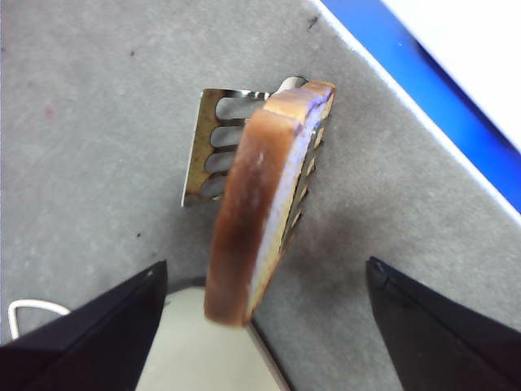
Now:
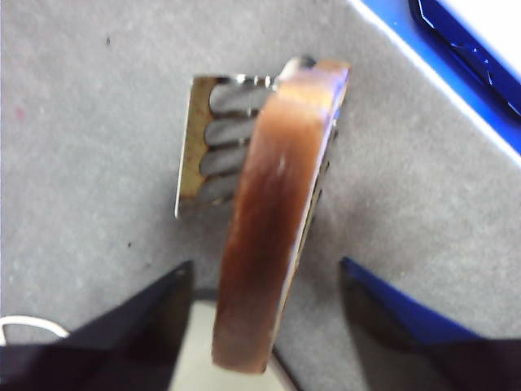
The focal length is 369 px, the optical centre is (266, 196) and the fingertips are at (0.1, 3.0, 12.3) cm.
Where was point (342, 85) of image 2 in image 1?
[322, 102]
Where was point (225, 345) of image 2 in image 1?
[212, 297]
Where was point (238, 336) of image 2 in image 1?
[222, 288]
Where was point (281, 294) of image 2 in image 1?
[257, 256]
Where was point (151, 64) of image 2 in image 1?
[169, 75]
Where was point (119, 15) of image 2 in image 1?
[143, 31]
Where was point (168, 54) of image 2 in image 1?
[184, 67]
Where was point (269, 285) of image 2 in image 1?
[247, 248]
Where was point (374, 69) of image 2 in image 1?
[355, 90]
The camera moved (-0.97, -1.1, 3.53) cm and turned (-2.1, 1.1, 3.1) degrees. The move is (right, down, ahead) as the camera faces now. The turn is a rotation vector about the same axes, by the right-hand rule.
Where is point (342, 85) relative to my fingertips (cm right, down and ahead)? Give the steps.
Match in image 1: (322, 102)
Lens distortion: small
Corrected for the turn = (322, 102) rotated by (2.1, -1.1, -3.1) degrees = (310, 85)
Shift in x = 310 - 342 = -32 px
Pixels from centre = 310 - 266 = 44 px
Depth = (focal length * move right - pixels from centre * move ahead) / shift = (369 * (-0.97) - 44 * 3.53) / (-32) = (-357.93 - 155.32) / (-32) = -513.25 / (-32) = 16.0 cm
Right of the camera = (x - centre x) * depth / focal length = (342 - 266) * 16.0 / 369 = 3.3 cm
Down from the camera = (y - centre y) * depth / focal length = (85 - 196) * 16.0 / 369 = -4.8 cm
Offset = (right, down, depth) - fingertips = (3.3, -4.8, 16.0) - (0.1, 3.0, 12.3) = (3.2, -7.8, 3.7) cm
If I closed now, would that point be between the fingertips? no
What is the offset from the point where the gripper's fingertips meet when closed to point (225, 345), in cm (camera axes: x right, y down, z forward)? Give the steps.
Match in image 1: (212, 297)
Lens distortion: small
Corrected for the turn = (212, 297) rotated by (2.1, -1.1, -3.1) degrees = (210, 286)
Shift in y = 286 - 345 = -59 px
Pixels from centre = 286 - 196 = 90 px
Depth = (focal length * move down - pixels from centre * move ahead) / shift = (369 * (-1.1) - 90 * 3.53) / (-59) = (-405.9 - 317.7) / (-59) = -723.6 / (-59) = 12.3 cm
Right of the camera = (x - centre x) * depth / focal length = (225 - 266) * 12.3 / 369 = -1.4 cm
Down from the camera = (y - centre y) * depth / focal length = (345 - 196) * 12.3 / 369 = 5.0 cm
Offset = (right, down, depth) - fingertips = (-1.4, 5.0, 12.3) - (0.1, 3.0, 12.3) = (-1.5, 2.0, 0.0) cm
If I closed now, would that point be between the fingertips? no
